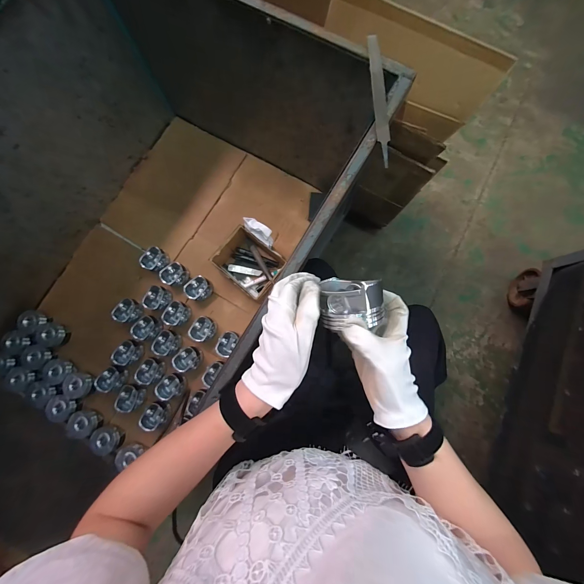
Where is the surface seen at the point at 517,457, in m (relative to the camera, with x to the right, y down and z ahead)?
(0.606, 0.445, 0.722)

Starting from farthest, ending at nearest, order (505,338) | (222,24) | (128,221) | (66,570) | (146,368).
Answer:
(505,338), (128,221), (146,368), (222,24), (66,570)

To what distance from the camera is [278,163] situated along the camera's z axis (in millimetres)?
912

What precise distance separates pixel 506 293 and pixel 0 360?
1.756m

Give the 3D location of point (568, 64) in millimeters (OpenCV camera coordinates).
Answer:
(1145, -941, 1117)

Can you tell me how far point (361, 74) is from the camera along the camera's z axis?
18.68 inches

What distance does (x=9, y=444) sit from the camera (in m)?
0.995

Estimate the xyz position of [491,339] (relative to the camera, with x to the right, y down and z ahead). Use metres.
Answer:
(0.772, 0.185, 1.041)

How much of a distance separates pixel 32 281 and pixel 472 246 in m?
1.550

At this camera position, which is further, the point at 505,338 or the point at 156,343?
the point at 505,338

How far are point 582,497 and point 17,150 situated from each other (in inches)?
59.06

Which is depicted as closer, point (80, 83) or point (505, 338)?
point (80, 83)

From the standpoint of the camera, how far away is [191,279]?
0.880 m

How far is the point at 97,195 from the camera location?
883mm

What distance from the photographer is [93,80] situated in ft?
2.329

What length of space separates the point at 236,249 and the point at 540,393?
95.9cm

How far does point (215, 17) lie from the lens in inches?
20.71

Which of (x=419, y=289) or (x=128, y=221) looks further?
(x=419, y=289)

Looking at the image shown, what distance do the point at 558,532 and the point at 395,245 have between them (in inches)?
36.30

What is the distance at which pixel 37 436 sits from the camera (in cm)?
106.5

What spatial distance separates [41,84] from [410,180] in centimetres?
90.0

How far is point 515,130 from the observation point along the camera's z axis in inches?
43.71

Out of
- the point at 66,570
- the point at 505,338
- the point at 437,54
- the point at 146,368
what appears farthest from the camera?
the point at 505,338
